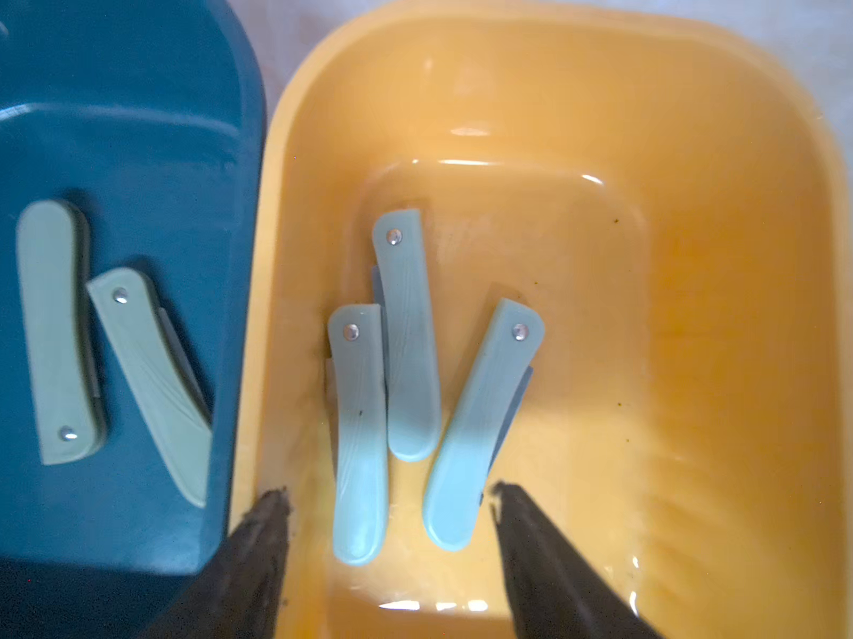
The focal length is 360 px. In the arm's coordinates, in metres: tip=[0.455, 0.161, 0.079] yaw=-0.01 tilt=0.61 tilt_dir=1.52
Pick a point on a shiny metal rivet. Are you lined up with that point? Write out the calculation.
Shiny metal rivet: at (393, 236)
Spot straight below the gripper: (385, 468)
Gap right in the image ≈ 0.003 m
Gap up in the image ≈ 0.089 m
Image right, in the arm's axes = (cos(yaw), sin(yaw)) = (cos(-0.01), sin(-0.01)) = (1.000, -0.010)
Image up, in the arm's axes = (-sin(yaw), cos(yaw)) = (0.010, 1.000)
Move = gap right × image right + gap up × image up = 0.003 × (1.000, -0.010) + 0.089 × (0.010, 1.000) = (0.004, 0.089) m
New position = tip + move = (0.455, 0.161) + (0.004, 0.089) = (0.459, 0.250) m
Length of the move = √(0.004² + 0.089²) = 0.089 m
Lined up (within 0.02 m)? 0.089 ≥ 0.02, so no
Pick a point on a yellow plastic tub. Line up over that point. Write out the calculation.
Yellow plastic tub: at (705, 277)
Spot straight below the gripper: (385, 468)
Gap right in the image ≈ 0.121 m
Gap up in the image ≈ 0.070 m
Image right, in the arm's axes = (cos(yaw), sin(yaw)) = (cos(-0.01), sin(-0.01)) = (1.000, -0.010)
Image up, in the arm's axes = (-sin(yaw), cos(yaw)) = (0.010, 1.000)
Move = gap right × image right + gap up × image up = 0.121 × (1.000, -0.010) + 0.070 × (0.010, 1.000) = (0.122, 0.069) m
New position = tip + move = (0.455, 0.161) + (0.122, 0.069) = (0.577, 0.230) m
Length of the move = √(0.122² + 0.069²) = 0.140 m
Lined up to begin with (within 0.02 m)? 0.140 ≥ 0.02, so no
